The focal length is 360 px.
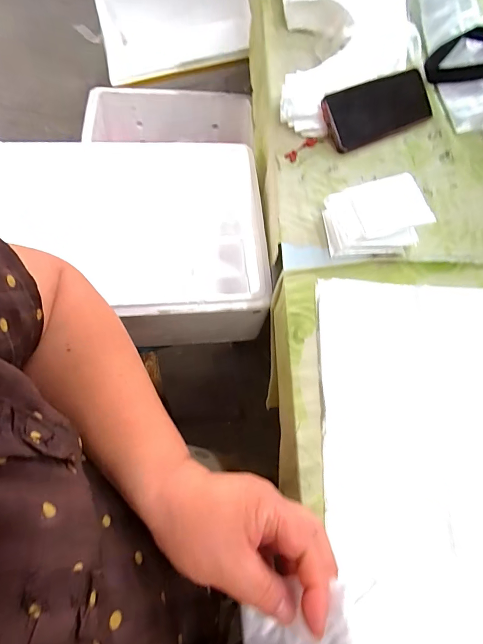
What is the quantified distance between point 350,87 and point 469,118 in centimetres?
18.0

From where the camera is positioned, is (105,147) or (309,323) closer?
(309,323)

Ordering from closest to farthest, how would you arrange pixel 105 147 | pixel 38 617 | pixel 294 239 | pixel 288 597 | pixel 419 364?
pixel 38 617 → pixel 288 597 → pixel 419 364 → pixel 294 239 → pixel 105 147

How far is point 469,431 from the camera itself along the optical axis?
363 mm

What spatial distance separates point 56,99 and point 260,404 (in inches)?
58.02

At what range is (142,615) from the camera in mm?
228

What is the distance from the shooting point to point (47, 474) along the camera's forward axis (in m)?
0.19

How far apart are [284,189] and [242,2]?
130.8 centimetres

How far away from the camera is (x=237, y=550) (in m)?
0.23

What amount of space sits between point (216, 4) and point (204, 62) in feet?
1.16

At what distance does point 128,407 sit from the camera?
0.27 metres

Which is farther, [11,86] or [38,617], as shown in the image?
[11,86]

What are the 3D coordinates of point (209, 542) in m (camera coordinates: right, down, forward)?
(-0.020, 0.139, 0.225)

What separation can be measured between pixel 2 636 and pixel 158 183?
57.4 cm

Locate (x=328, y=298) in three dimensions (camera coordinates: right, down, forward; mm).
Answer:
(99, -27, 407)

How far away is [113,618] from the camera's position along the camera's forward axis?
0.21 meters

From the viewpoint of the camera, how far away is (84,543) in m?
0.19

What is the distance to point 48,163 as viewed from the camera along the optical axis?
0.56 meters

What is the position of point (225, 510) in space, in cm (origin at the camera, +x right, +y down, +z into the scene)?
(-1.1, 12.2, 23.1)

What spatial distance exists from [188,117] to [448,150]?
92.9cm

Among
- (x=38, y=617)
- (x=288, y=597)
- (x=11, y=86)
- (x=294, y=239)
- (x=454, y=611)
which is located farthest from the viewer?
(x=11, y=86)

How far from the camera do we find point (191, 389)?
1031 mm

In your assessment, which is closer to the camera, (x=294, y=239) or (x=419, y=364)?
(x=419, y=364)
